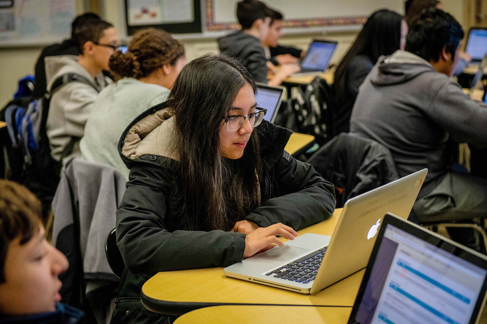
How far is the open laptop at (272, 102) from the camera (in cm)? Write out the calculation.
Edge pixels: (270, 86), (270, 122)
True size ≈ 18.7 cm
Apparent size = 122 − 86 = 36 px
Focal length ≈ 520 px
Distance = focal length × true size ÷ apparent size = 520 × 18.7 ÷ 36 = 270.1 cm
